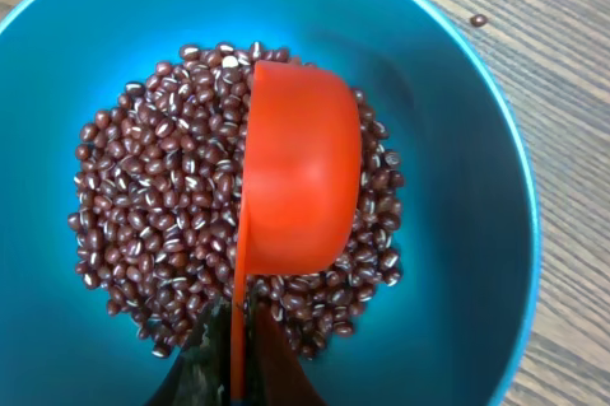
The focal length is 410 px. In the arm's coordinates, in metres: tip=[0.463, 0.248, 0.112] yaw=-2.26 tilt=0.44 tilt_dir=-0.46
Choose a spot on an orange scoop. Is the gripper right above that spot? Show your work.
Orange scoop: pixel (303, 140)
Spot straight below the gripper: (265, 266)
Gap right in the image ≈ 0.013 m
Gap up in the image ≈ 0.043 m
Image right, in the arm's axes = (cos(yaw), sin(yaw)) = (cos(-2.26), sin(-2.26)) = (-0.636, -0.772)
Image up, in the arm's axes = (-sin(yaw), cos(yaw)) = (0.772, -0.636)
Move = gap right × image right + gap up × image up = 0.013 × (-0.636, -0.772) + 0.043 × (0.772, -0.636) = (0.025, -0.037) m
Goal = tip + move = (0.463, 0.248) + (0.025, -0.037) = (0.488, 0.211) m
Distance to move = √(0.025² + (-0.037)²) = 0.045 m
Lined up (within 0.02 m)? 0.045 ≥ 0.02, so no
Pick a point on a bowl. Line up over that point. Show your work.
Bowl: pixel (37, 349)
Spot straight below the gripper: (265, 266)
Gap right in the image ≈ -0.075 m
Gap up in the image ≈ -0.025 m
Image right, in the arm's axes = (cos(yaw), sin(yaw)) = (cos(-2.26), sin(-2.26)) = (-0.636, -0.772)
Image up, in the arm's axes = (-sin(yaw), cos(yaw)) = (0.772, -0.636)
Move = gap right × image right + gap up × image up = -0.075 × (-0.636, -0.772) + (-0.025) × (0.772, -0.636) = (0.028, 0.074) m
Goal = tip + move = (0.463, 0.248) + (0.028, 0.074) = (0.491, 0.322) m
Distance to move = √(0.028² + 0.074²) = 0.079 m
Already lined up (within 0.02 m)? 0.079 ≥ 0.02, so no
